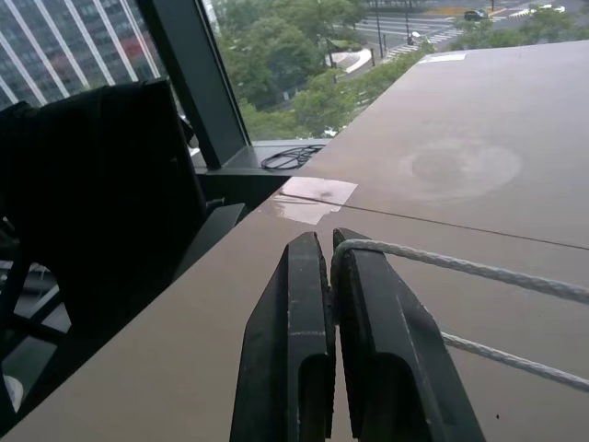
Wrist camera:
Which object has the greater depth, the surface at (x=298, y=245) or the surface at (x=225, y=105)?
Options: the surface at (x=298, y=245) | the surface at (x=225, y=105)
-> the surface at (x=225, y=105)
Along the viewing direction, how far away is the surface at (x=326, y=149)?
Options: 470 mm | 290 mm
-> 470 mm
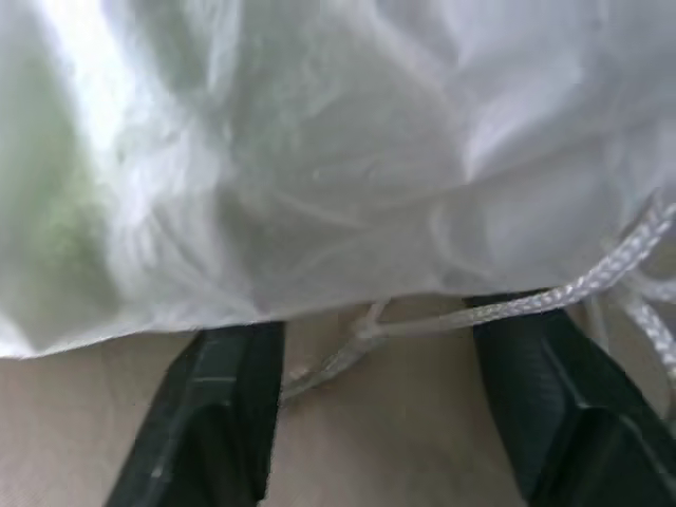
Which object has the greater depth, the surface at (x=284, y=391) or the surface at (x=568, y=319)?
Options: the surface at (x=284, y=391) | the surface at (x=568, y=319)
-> the surface at (x=284, y=391)
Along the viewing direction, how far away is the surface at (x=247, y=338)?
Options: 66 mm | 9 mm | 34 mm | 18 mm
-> 66 mm
